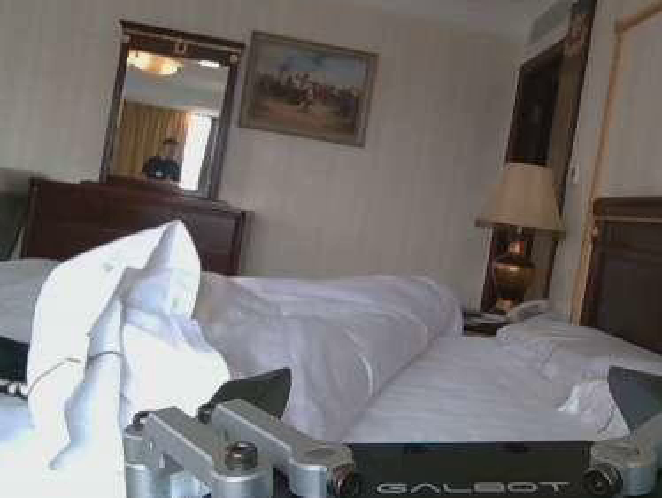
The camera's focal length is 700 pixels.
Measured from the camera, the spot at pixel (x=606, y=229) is 2714 mm away.
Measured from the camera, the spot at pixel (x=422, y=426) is 1398 mm away.
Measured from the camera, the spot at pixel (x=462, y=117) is 4526 mm away.
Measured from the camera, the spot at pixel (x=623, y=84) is 2852 mm away.
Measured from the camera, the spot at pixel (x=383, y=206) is 4544 mm away.
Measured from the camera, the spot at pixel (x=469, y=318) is 2941 mm away.
